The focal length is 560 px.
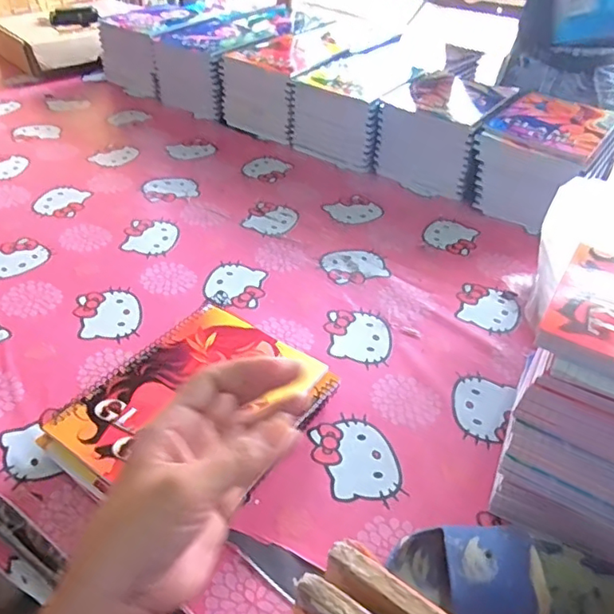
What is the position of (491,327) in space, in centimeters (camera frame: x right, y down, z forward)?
(21.0, 2.3, 63.4)

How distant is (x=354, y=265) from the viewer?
0.714m

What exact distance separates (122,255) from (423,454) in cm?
44.5

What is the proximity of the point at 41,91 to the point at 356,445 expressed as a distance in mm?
1007

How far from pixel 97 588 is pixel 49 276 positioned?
20.25 inches

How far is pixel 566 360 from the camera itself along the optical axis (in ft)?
1.140

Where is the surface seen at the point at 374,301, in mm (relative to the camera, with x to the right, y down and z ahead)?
(80, -7, 661)

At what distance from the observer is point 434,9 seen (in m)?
1.644

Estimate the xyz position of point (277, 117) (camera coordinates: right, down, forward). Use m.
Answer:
(-0.051, -0.330, 0.970)

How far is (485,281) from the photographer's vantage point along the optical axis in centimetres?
70.3

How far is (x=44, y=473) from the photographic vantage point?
46.8 cm

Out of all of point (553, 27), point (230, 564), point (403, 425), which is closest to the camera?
point (230, 564)

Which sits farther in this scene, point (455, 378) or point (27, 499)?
point (455, 378)

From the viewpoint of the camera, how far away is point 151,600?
24.7 centimetres

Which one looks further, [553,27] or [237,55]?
[553,27]

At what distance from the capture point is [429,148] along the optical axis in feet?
2.806

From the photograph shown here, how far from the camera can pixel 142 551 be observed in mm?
240

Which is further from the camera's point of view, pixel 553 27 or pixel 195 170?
pixel 553 27

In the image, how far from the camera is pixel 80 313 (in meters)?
0.623

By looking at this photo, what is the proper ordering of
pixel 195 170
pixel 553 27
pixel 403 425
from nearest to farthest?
pixel 403 425, pixel 195 170, pixel 553 27

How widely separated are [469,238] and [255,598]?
549 millimetres

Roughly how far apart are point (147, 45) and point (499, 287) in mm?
809

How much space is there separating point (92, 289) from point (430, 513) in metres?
0.443
